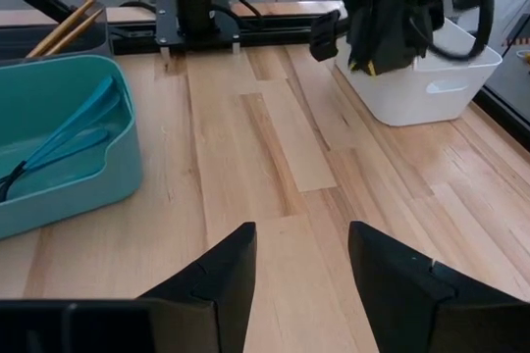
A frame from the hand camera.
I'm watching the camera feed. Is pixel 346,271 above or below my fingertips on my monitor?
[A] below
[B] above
[A] below
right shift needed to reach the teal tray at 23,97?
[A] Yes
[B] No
[B] No
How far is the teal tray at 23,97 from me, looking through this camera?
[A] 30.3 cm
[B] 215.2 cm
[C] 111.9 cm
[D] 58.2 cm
[A] 30.3 cm
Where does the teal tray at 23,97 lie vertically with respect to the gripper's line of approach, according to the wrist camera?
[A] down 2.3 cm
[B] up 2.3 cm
[B] up 2.3 cm
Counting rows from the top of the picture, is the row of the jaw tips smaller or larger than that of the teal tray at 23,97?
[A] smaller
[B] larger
[B] larger
